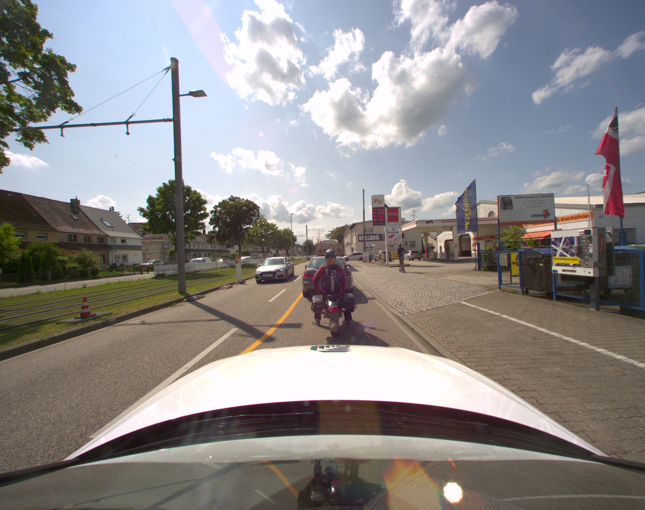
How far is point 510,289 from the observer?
849cm

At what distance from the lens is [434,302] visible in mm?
6912

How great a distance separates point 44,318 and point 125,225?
4523 cm

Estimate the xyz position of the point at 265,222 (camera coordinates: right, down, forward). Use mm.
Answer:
(-14882, -7536, 58304)

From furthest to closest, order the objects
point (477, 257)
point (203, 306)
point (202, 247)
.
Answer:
point (202, 247), point (477, 257), point (203, 306)

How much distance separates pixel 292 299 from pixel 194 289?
6390mm

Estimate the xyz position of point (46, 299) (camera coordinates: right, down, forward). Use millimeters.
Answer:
(-12704, 2052, 10924)

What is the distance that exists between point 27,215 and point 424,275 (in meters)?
43.9

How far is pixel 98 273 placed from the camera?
80.9 ft

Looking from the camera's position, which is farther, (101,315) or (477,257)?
(477,257)

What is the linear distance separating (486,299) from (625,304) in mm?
2524

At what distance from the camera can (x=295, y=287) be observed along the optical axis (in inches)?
455

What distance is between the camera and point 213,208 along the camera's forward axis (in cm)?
4102

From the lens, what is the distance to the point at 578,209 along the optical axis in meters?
21.6

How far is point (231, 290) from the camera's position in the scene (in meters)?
11.6

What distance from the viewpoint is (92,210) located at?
127 ft

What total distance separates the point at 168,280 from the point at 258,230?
42.1 m

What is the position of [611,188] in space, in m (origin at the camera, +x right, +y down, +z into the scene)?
(9.79, -2.20, 8.30)

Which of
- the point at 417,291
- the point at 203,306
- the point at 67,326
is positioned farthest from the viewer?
the point at 417,291

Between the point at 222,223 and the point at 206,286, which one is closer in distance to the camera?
the point at 206,286

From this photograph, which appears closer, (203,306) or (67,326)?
(67,326)

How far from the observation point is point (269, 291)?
10314 mm

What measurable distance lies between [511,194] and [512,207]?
43 cm
